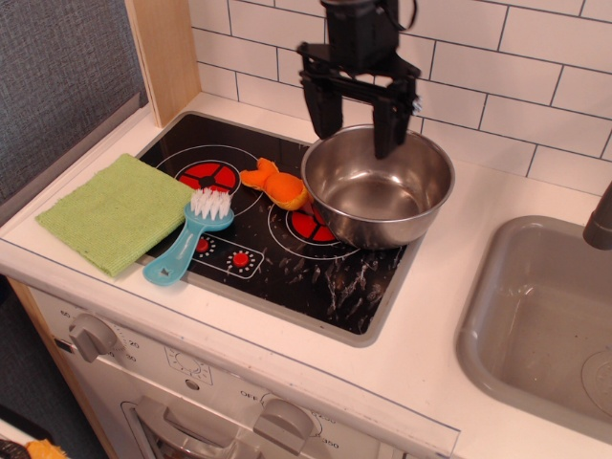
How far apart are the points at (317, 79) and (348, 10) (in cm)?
6.6
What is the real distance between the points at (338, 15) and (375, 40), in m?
0.031
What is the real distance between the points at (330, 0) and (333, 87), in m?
0.072
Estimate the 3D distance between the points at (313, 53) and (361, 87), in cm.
4.6
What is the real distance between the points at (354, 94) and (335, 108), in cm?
3.9
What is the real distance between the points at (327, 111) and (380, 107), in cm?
6.5
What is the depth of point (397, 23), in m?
0.401
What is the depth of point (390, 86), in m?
0.386
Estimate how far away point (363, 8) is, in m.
0.370
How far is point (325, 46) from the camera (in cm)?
42.7
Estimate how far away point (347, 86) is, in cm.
41.4
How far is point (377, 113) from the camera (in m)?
0.394
